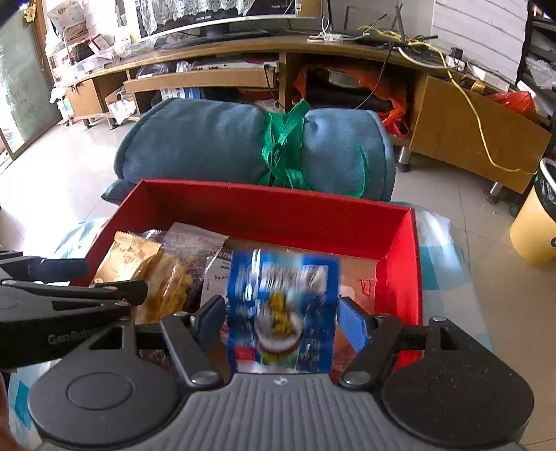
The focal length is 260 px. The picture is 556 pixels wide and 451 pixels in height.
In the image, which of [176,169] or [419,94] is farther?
[419,94]

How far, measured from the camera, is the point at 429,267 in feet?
0.795

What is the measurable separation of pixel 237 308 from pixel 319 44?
71.9cm

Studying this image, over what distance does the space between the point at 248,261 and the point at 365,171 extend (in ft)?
0.635

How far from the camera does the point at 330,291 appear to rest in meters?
0.134

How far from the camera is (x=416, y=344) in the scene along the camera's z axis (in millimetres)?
81

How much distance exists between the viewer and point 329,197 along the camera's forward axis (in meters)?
0.216

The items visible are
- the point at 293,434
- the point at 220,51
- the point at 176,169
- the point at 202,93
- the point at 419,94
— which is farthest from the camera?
the point at 202,93

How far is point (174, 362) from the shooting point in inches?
2.46

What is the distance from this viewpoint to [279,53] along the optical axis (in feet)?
2.085

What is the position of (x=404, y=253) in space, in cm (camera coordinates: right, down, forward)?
(9.9, 1.0, 19.3)

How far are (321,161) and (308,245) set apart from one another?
106 mm

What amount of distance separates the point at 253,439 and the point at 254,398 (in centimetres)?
1.2

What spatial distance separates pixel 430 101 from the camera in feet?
1.702

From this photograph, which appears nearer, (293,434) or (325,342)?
(293,434)

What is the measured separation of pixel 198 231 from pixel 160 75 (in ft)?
2.784

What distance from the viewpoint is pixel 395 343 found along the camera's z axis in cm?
7.5

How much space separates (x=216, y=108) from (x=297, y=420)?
39.2 centimetres

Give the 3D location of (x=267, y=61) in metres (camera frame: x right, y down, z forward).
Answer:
(-0.042, -0.527, 0.622)

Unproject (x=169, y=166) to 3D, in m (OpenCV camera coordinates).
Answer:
(-0.129, -0.086, 0.268)

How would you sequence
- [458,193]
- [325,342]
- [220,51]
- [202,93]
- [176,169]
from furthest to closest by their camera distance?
[202,93] → [458,193] → [220,51] → [176,169] → [325,342]

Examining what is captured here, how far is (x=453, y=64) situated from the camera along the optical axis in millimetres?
480

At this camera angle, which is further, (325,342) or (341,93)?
(341,93)
